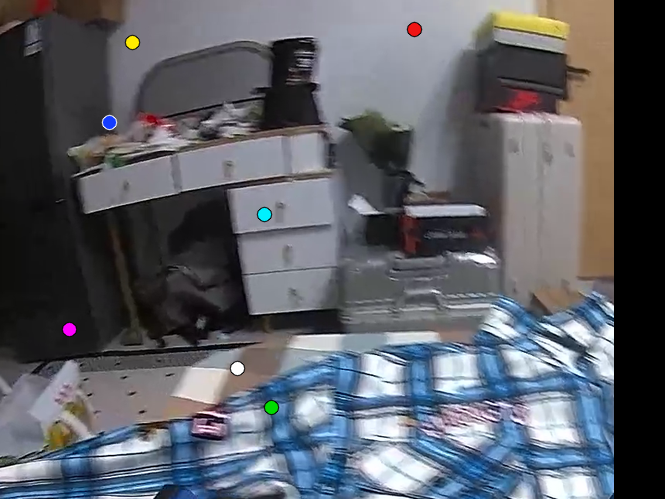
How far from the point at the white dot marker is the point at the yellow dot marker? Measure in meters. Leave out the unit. 1.83
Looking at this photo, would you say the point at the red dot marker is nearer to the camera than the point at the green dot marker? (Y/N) N
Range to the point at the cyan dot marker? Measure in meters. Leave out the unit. 1.52
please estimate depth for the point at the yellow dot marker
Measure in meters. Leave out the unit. 1.85
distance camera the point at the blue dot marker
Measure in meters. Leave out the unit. 1.90
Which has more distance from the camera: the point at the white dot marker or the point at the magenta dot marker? point at the magenta dot marker
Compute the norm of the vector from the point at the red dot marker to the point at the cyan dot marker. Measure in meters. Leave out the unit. 0.94
